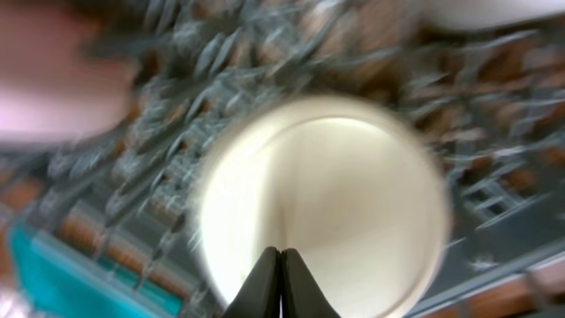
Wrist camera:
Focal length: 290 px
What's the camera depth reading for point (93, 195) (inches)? 12.9
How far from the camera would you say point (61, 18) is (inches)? 7.4
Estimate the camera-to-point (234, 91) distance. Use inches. 9.4
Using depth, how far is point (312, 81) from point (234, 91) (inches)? 2.6
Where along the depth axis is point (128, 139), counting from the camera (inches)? 11.6
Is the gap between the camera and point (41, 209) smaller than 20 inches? Yes
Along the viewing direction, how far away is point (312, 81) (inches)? 8.7
